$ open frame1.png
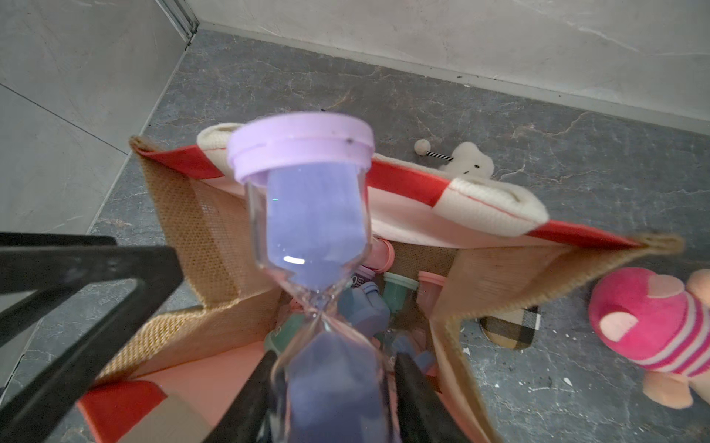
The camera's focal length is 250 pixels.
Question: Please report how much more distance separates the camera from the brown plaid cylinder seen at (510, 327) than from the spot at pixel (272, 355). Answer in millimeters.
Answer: 184 millimeters

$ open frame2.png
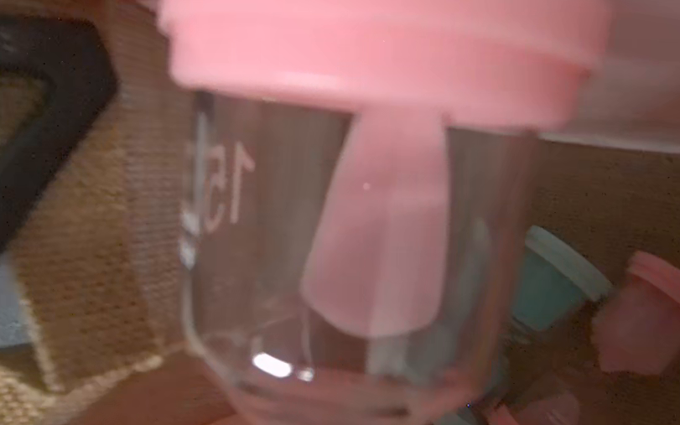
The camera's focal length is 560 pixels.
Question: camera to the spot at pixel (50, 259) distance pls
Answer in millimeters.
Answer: 115 millimeters

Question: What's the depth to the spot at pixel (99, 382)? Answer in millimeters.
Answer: 120 millimeters

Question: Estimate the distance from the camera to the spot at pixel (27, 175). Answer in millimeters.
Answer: 109 millimeters

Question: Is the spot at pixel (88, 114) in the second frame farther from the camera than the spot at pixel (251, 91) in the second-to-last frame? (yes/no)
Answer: no

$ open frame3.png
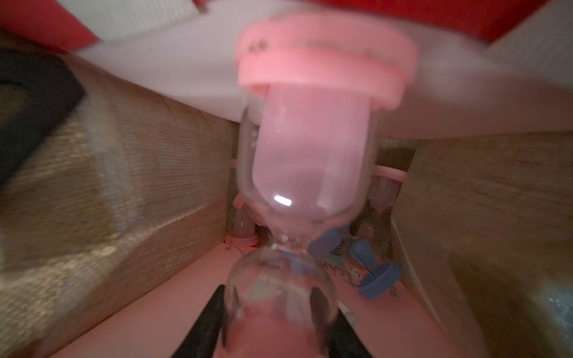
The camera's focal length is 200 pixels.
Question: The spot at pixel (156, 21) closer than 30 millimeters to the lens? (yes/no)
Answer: no

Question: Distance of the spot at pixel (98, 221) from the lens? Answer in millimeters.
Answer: 96 millimeters

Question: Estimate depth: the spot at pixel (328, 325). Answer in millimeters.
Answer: 70 millimeters

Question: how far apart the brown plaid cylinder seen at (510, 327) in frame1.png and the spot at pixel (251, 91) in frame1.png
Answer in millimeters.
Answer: 498 millimeters

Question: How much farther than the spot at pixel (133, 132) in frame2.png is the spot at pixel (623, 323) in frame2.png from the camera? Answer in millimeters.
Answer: 138 millimeters

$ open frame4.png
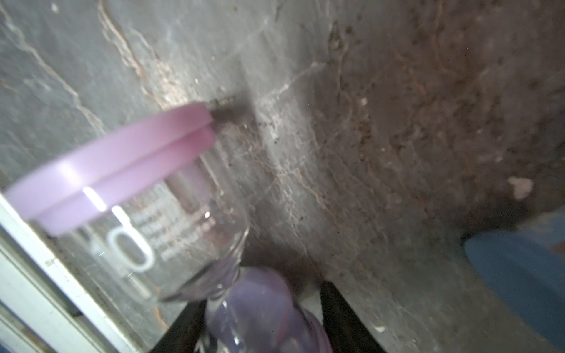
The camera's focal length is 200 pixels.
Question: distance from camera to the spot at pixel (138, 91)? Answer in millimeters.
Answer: 65 millimeters

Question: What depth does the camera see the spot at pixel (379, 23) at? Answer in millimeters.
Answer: 61 millimeters

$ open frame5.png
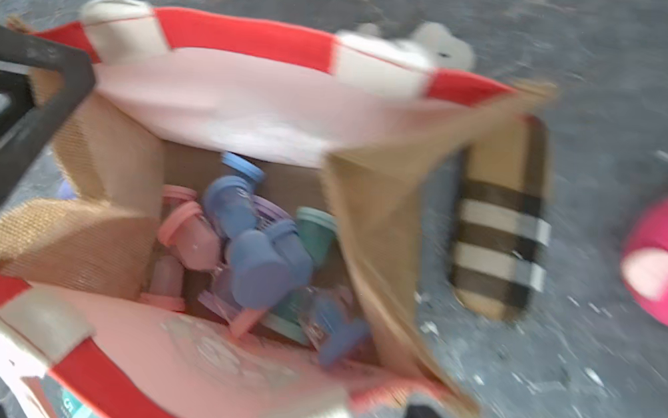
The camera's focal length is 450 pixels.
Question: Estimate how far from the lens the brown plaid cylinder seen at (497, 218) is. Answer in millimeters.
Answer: 391 millimeters

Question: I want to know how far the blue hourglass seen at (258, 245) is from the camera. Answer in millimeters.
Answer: 320 millimeters

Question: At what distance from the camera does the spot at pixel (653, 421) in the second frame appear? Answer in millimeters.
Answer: 269 millimeters

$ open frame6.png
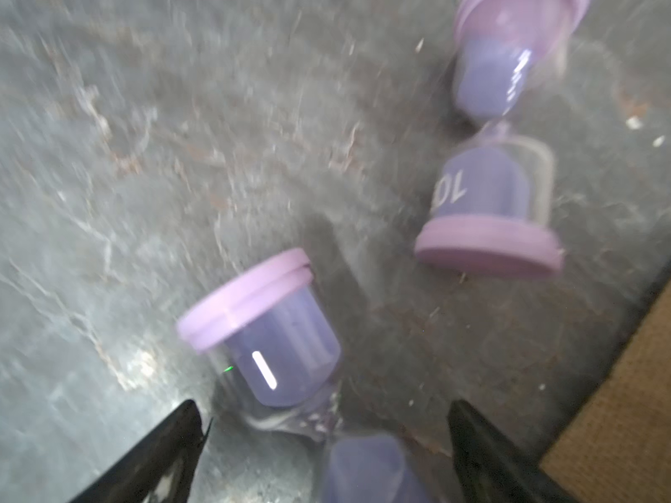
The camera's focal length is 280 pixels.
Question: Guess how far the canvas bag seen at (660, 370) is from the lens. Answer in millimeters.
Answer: 106 millimeters

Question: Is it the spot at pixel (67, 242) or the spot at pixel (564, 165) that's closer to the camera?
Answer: the spot at pixel (67, 242)

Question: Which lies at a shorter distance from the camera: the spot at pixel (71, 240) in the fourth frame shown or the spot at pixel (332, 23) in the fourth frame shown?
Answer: the spot at pixel (332, 23) in the fourth frame shown

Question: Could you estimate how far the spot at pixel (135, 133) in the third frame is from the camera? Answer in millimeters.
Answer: 107 millimeters

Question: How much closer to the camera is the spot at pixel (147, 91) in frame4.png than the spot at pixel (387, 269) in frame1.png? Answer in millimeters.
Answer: 250 millimeters

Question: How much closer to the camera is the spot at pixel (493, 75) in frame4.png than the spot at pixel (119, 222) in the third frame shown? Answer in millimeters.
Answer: 40 millimeters

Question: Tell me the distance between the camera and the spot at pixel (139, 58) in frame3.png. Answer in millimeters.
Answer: 79 millimeters

